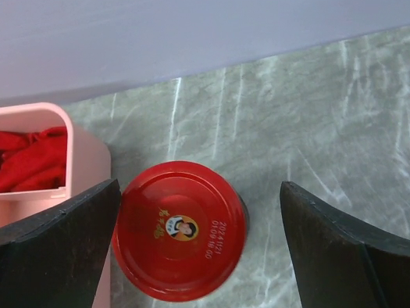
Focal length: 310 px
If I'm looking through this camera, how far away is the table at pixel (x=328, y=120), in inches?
10.9 in
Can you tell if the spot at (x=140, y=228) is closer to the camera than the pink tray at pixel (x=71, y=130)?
yes
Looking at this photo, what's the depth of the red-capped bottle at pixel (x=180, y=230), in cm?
14.4 cm
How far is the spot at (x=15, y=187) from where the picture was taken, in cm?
24.8 cm
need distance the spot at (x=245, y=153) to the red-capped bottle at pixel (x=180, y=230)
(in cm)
15.2 cm
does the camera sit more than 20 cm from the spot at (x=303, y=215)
no
